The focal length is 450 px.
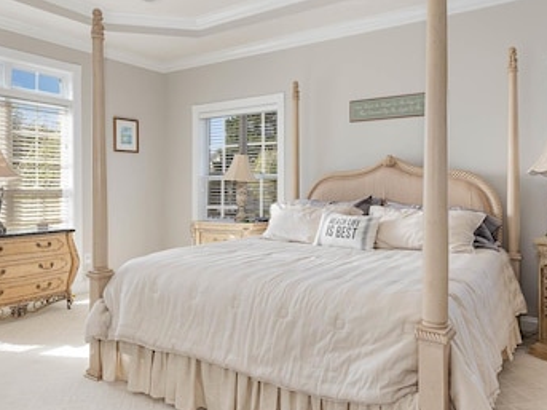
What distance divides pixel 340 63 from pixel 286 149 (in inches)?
41.9

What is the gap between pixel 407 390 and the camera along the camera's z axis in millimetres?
1730

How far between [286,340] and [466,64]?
300 centimetres

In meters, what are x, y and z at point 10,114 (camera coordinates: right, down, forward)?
(-2.61, -0.91, 4.68)

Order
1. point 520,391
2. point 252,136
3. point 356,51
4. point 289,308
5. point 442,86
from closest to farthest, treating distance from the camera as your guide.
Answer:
1. point 442,86
2. point 289,308
3. point 520,391
4. point 356,51
5. point 252,136

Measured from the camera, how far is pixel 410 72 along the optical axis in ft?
13.5

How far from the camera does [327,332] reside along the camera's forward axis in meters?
1.94

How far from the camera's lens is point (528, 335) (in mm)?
3499

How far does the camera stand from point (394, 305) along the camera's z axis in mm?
1819

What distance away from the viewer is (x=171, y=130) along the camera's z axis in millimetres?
5994

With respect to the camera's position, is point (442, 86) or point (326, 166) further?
point (326, 166)

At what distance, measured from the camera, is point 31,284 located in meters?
4.33

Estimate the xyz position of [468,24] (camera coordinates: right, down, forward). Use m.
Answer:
(1.68, -1.55, 3.80)

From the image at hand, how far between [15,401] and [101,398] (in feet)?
1.53

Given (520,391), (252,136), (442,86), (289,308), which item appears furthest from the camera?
(252,136)

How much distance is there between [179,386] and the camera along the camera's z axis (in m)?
2.48

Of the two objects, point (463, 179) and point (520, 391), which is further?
point (463, 179)

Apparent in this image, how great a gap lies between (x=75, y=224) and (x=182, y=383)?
3.23m

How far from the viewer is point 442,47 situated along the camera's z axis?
5.54ft

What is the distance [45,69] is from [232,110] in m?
1.99

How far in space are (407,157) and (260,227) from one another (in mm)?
1591

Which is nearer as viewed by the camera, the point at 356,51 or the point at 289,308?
the point at 289,308

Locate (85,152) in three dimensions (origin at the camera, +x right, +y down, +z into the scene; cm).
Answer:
(-208, -59, 518)
